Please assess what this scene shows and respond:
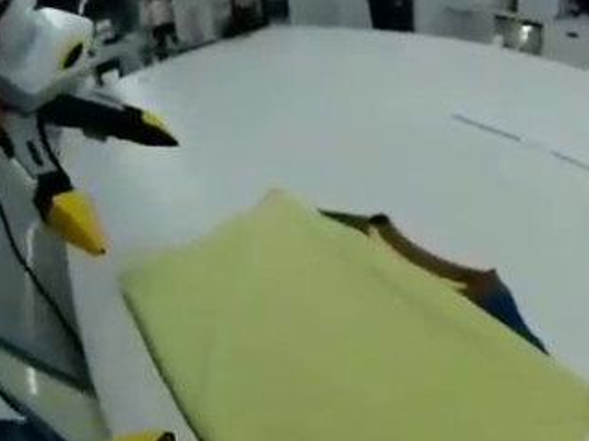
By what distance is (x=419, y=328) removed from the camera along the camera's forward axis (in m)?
0.250

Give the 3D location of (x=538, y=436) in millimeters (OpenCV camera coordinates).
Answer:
(130, 121, 163)

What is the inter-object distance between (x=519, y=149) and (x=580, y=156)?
8.6 centimetres

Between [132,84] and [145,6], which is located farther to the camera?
[145,6]

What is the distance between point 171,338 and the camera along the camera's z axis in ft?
0.950

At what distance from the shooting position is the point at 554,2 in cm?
173.2

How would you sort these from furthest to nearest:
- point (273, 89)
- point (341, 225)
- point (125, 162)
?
point (273, 89)
point (125, 162)
point (341, 225)

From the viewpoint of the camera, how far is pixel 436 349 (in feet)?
0.762

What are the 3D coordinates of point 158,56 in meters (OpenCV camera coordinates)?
(-2.055, -2.311, 5.051)

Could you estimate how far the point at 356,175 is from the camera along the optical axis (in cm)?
44.9

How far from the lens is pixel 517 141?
464mm

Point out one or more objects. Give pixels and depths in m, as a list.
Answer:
- garment [363,386]: 0.222 m

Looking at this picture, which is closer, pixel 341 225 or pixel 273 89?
pixel 341 225

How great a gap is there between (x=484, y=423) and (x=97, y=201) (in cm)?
58.0

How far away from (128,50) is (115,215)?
5.315 m

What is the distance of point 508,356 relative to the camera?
0.213 m

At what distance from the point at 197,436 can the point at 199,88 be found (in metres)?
0.974

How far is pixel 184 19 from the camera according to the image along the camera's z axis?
197.60 inches
